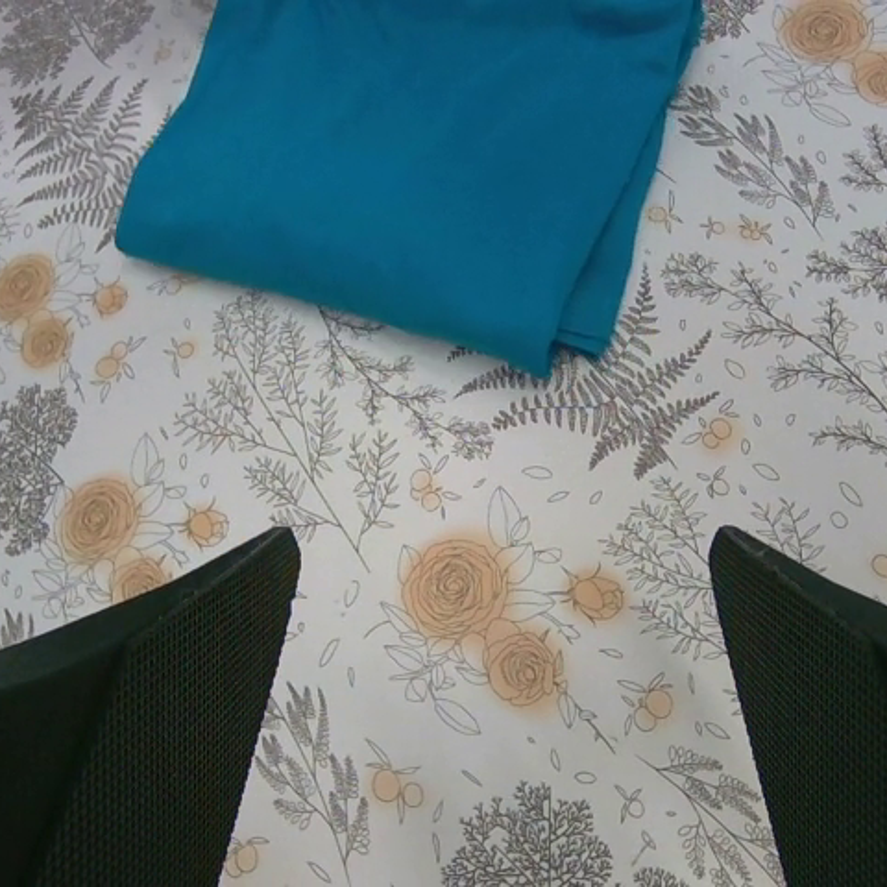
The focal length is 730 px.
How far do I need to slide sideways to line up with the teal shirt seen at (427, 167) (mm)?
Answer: 34 mm left
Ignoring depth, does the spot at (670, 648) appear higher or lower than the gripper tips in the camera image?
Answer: lower
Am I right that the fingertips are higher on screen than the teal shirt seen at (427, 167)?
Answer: no
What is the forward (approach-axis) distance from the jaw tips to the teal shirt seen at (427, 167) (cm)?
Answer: 20.8 cm
